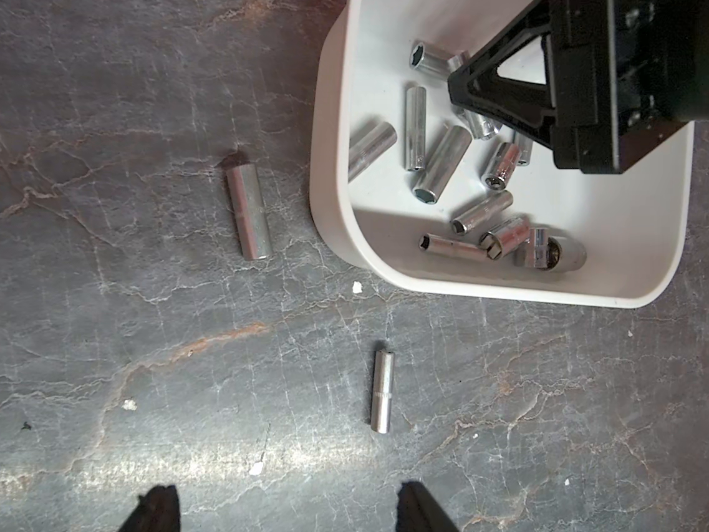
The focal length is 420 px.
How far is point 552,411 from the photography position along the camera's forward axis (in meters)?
0.35

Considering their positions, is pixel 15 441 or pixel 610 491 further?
pixel 610 491

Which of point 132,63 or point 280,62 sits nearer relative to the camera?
point 132,63

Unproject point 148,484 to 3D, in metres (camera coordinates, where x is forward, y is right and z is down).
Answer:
(0.206, -0.109, 0.108)

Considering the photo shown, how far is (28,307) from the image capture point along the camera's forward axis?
0.583 feet

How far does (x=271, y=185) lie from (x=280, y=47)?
0.07 m

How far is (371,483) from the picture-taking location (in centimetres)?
27.1

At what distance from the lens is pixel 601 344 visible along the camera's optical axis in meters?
0.37

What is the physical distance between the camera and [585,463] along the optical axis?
1.206 feet

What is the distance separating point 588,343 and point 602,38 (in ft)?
0.84

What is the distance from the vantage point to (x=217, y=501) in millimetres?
224

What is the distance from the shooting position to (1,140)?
172mm

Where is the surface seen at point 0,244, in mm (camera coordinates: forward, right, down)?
(172, -166, -10)

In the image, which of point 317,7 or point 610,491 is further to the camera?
point 610,491

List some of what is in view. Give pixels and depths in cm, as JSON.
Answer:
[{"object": "box", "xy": [329, 155], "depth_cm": 19.8}]

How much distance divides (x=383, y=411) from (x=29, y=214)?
220 millimetres

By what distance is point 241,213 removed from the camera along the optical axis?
0.22m

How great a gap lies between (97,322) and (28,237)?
0.05 meters
